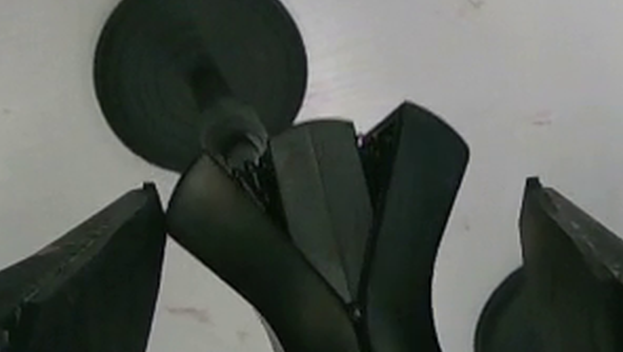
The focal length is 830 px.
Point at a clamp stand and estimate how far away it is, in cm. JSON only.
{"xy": [198, 55], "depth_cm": 43.0}
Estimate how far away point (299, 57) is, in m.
0.447
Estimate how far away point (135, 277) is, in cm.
12.7
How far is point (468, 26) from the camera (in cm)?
47.6
